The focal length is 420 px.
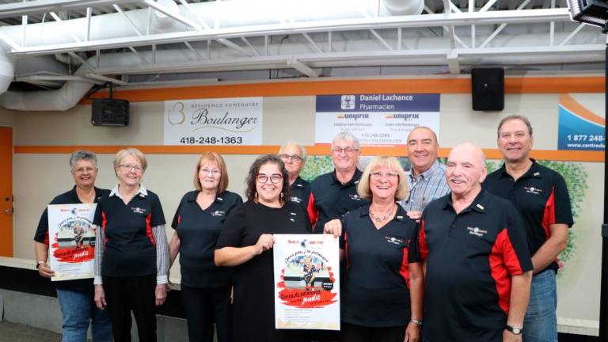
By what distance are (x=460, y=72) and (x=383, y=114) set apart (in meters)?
1.00

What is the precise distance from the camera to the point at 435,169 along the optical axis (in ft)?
8.24

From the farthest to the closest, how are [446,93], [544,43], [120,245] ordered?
1. [446,93]
2. [544,43]
3. [120,245]

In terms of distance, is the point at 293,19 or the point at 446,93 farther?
the point at 446,93

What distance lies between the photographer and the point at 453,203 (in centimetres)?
194

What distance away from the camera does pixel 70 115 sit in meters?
6.75

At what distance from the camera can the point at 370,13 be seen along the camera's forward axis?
11.6 ft

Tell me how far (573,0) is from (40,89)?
7.52 m

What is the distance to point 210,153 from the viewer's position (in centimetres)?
268

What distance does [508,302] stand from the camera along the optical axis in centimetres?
185

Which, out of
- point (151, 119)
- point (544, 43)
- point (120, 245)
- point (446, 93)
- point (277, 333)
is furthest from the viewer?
point (151, 119)

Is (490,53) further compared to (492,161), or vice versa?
(492,161)

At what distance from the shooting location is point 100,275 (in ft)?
9.07

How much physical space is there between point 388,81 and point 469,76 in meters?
0.92

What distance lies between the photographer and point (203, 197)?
266 centimetres

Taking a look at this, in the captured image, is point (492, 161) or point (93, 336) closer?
point (93, 336)

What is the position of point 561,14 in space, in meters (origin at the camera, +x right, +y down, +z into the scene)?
(1.84, -1.11, 3.02)

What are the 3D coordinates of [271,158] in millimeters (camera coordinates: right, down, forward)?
(-169, -63, 2180)

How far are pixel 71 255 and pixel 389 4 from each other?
288 cm

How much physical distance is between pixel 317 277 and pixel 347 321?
24 centimetres

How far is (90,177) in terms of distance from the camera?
2930 millimetres

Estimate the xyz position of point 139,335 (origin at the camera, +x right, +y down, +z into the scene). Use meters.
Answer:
(-1.06, 1.06, 2.74)

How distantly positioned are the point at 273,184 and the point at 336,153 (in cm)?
74
